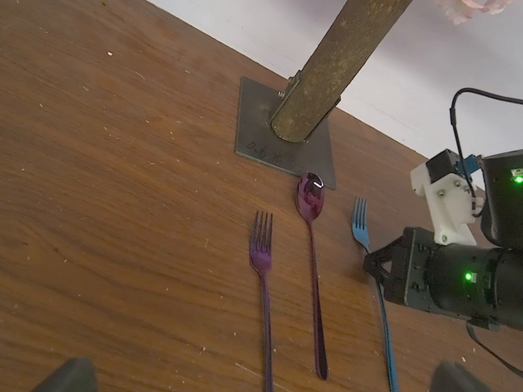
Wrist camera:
- Suppose a check flags an error unless the spoon at [309, 188] sits left of the gripper from the camera's view. Would the check pass?
= no
- Scanning the image from right to left, would you reach the fork at [360, 233] before or after the gripper?
= before
